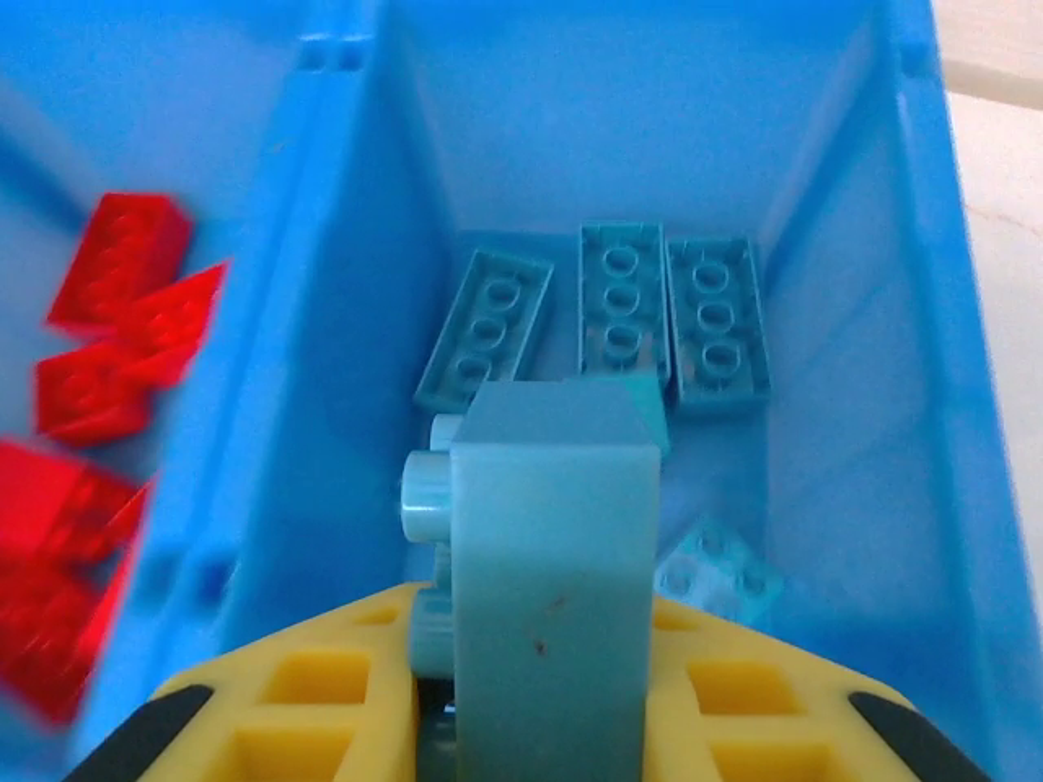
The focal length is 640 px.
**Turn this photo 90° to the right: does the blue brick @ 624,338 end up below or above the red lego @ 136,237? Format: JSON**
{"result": "below"}

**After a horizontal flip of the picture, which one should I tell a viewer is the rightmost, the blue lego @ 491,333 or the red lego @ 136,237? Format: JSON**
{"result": "the red lego"}

